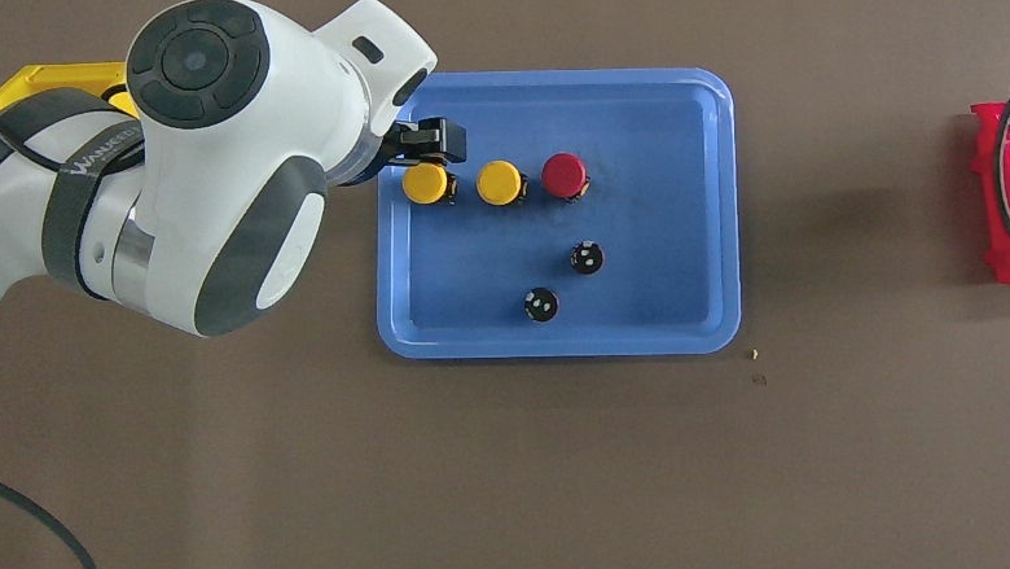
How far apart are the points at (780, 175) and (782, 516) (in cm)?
31.4
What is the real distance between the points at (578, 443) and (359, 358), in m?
0.221
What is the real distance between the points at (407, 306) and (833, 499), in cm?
43.4
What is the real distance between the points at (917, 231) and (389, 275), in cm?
50.0
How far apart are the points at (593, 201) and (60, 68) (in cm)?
52.4
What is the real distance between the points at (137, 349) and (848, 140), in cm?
70.1
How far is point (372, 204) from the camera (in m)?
0.840
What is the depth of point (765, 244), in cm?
84.6
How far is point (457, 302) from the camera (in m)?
0.840
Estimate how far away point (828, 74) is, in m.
0.872
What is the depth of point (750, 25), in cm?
87.6
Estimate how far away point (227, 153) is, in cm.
43.4
